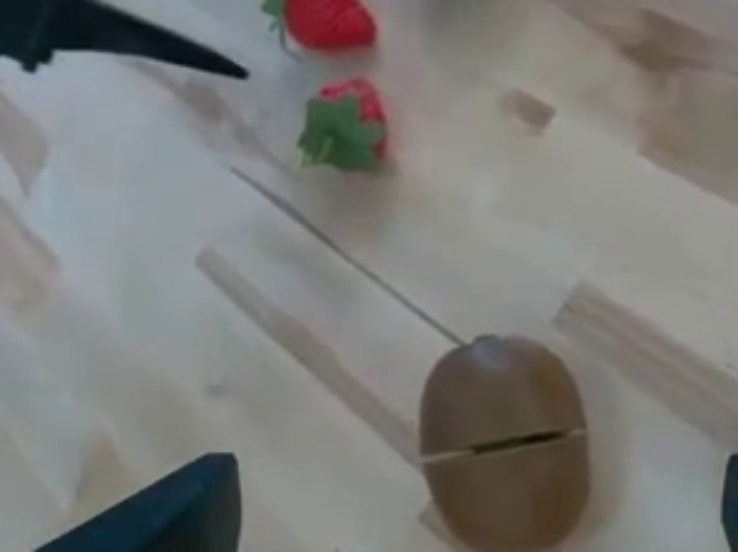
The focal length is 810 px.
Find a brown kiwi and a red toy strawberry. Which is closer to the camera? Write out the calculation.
Brown kiwi: pixel (500, 401), depth: about 23.0 cm
Red toy strawberry: pixel (346, 120), depth: about 29.2 cm
Comparison: 23.0 < 29.2
Closer: brown kiwi
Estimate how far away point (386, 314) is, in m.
0.303
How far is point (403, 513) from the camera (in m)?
0.287
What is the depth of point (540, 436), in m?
0.229
